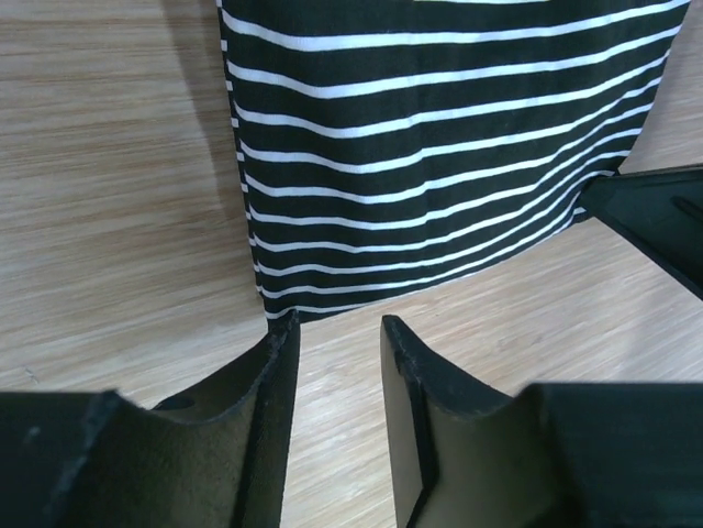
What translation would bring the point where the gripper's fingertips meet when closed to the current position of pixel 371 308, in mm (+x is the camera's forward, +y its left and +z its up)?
(31, -11, 1)

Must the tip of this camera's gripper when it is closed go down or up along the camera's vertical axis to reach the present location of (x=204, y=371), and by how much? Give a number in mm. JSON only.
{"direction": "down", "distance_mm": 19}

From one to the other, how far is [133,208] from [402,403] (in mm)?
88

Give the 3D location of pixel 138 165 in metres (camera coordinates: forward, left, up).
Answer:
(0.114, 0.057, 0.027)

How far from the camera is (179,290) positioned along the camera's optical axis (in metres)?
0.135

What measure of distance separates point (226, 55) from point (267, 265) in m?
0.060

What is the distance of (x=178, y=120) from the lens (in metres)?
0.114

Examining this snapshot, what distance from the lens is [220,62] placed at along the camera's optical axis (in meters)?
0.113

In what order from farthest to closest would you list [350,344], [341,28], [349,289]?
[350,344]
[349,289]
[341,28]

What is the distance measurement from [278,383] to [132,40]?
0.291 feet

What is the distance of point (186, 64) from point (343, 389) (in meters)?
0.141

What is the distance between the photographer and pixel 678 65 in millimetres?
208

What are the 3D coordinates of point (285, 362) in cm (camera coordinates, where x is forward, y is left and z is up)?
(11.2, 1.8, -2.5)

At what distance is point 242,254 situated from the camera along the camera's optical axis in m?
0.141

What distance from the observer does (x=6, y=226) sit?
106 mm

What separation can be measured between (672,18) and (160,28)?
6.75 inches

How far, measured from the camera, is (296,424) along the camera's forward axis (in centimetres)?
18.8

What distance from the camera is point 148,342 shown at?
0.453 feet

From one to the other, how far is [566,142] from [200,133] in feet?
0.409

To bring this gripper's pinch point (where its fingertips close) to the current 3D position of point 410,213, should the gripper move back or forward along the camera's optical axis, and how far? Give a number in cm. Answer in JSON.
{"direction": "back", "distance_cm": 2.1}

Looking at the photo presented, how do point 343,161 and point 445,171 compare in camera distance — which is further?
point 445,171

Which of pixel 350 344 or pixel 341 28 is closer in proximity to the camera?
pixel 341 28

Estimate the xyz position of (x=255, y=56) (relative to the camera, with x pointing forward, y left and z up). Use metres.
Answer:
(0.097, 0.022, 0.047)

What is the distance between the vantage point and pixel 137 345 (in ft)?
0.448

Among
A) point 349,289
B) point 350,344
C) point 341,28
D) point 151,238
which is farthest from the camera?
point 350,344

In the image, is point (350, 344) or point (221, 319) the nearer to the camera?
point (221, 319)

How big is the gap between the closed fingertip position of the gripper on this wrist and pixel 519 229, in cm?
8.0
